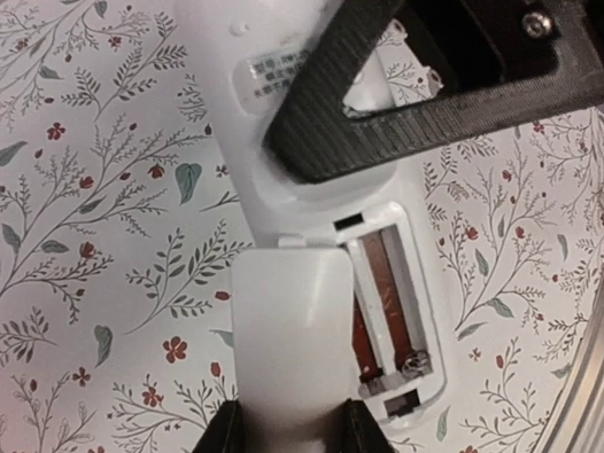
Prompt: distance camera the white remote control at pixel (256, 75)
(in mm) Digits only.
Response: 78

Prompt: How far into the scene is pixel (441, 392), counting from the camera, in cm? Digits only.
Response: 10.1

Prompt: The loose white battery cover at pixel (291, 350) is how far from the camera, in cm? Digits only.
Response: 8.5

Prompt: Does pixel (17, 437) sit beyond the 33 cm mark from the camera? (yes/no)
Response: no

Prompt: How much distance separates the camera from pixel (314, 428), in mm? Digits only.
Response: 86

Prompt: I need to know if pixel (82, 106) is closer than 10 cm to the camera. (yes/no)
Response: no

